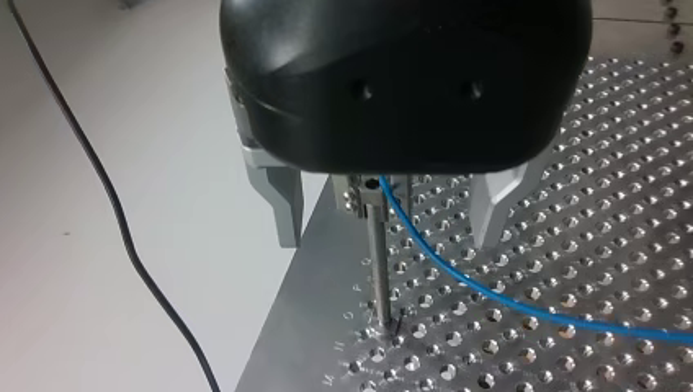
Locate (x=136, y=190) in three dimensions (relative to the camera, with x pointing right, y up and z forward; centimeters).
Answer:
(-55.5, 5.4, 128.2)

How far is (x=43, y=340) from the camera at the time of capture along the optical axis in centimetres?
107.6

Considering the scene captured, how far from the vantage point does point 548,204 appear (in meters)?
0.339

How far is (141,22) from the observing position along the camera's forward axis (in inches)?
74.15

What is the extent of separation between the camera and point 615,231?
1.052 ft

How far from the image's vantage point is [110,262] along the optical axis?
3.896ft

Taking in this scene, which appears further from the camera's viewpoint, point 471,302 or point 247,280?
point 247,280

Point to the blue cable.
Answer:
(487,293)

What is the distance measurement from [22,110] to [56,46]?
1.175 ft

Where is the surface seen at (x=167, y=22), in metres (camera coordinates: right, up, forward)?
(-0.695, 0.714, 1.877)

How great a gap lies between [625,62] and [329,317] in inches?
13.37

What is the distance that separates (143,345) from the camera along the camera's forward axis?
3.421 feet

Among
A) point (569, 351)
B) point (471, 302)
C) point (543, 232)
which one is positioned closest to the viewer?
point (569, 351)

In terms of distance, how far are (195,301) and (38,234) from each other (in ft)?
1.716

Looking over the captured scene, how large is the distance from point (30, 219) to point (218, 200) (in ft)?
1.686

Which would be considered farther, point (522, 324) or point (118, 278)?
point (118, 278)

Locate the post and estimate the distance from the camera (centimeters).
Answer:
[378, 262], 24.2 centimeters

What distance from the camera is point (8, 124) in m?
1.559

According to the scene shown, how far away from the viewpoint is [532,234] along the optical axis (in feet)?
1.066
